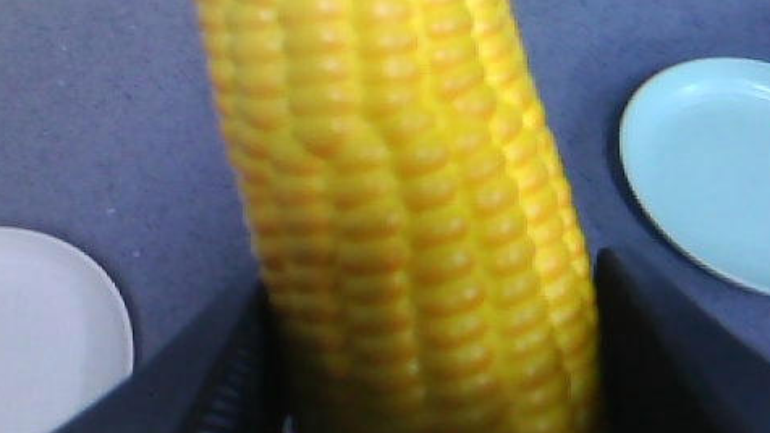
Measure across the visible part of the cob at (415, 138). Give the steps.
True span ≈ 3.9 cm
Endpoints: (240, 182), (541, 108)
Span in pixels = √((541 − 240)² + (182 − 108)²) = 310 px
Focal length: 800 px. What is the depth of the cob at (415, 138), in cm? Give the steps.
Distance from the camera = focal length × true span / span in pixels = 800 × 3.9 / 310 = 10.1 cm
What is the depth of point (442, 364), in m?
0.095
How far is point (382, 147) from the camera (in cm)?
9.1
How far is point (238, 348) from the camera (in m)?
0.088
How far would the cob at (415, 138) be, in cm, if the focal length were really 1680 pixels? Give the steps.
Distance from the camera = focal length × true span / span in pixels = 1680 × 3.9 / 310 = 21.1 cm
